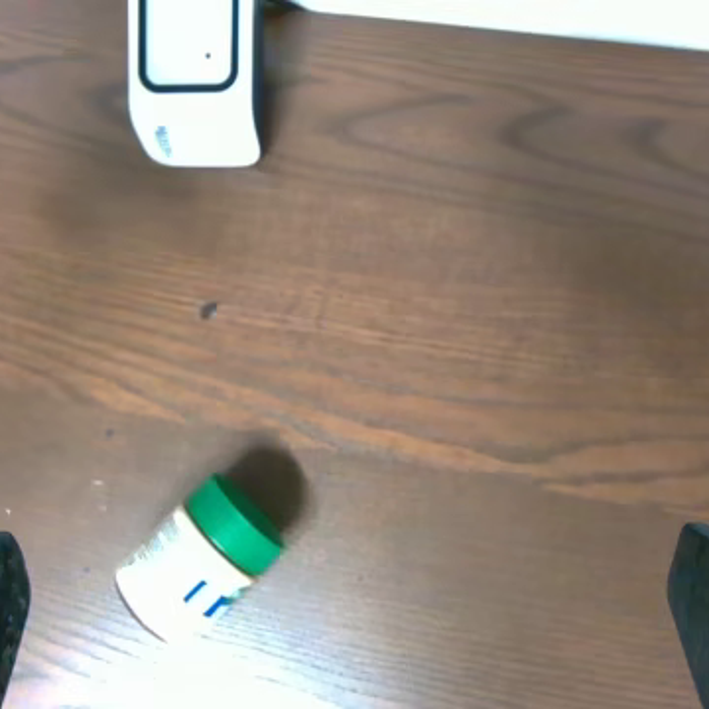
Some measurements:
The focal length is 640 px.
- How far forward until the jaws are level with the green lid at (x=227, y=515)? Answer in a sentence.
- The gripper's remaining advance to be level with the green lid at (x=227, y=515) is 23.1 centimetres.
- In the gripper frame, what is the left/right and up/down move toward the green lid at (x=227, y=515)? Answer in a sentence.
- In the gripper's frame, pointing the fingers straight at the green lid at (x=227, y=515) calls for a shift of 6.6 centimetres to the left and 17.3 centimetres down.
